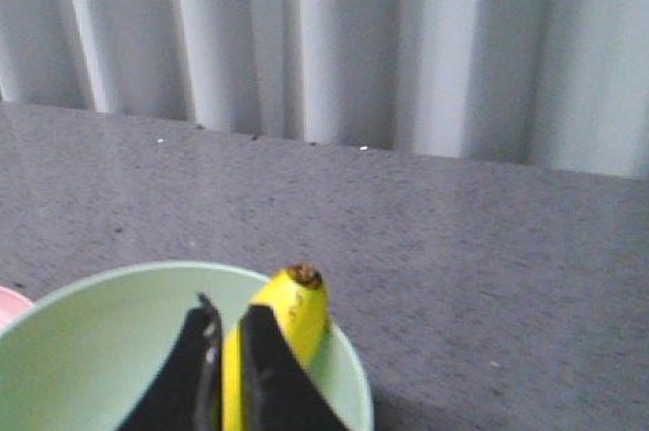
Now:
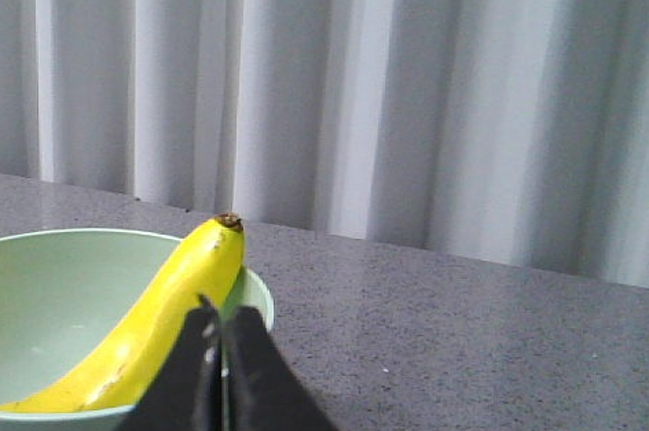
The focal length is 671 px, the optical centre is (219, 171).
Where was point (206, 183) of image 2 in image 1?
[271, 100]
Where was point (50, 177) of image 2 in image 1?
[104, 107]
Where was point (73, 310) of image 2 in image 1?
[144, 352]
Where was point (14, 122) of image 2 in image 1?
[56, 48]
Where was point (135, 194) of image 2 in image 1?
[196, 119]
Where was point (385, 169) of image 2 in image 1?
[478, 78]
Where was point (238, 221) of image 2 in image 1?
[314, 274]
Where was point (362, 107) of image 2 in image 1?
[447, 8]
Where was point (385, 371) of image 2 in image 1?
[494, 365]
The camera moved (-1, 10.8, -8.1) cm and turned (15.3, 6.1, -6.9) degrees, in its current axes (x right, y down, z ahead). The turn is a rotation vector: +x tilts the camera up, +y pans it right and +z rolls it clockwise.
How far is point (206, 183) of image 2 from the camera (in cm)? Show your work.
Same point in image 1: (271, 100)
Lens distortion: small
With the camera's turn undone = (271, 100) rotated by (-15.3, -6.1, 6.9) degrees = (197, 283)
Disparity in y = 283 - 183 = 100 px
Pixels from centre = 283 - 171 = 112 px
Depth = (focal length * move down - pixels from centre * move ahead) / disparity = (671 * 10.8 - 112 * (-8.1)) / 100 = (7246.8 - (-907.2)) / 100 = 8154 / 100 = 81.5 cm
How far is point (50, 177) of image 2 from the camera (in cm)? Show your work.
Same point in image 1: (104, 107)
Lens distortion: small
With the camera's turn undone = (104, 107) rotated by (-15.3, -6.1, 6.9) degrees = (25, 270)
Disparity in y = 270 - 177 = 93 px
Pixels from centre = 270 - 171 = 99 px
Depth = (focal length * move down - pixels from centre * move ahead) / disparity = (671 * 10.8 - 99 * (-8.1)) / 93 = (7246.8 - (-801.9)) / 93 = 8048.7 / 93 = 86.5 cm
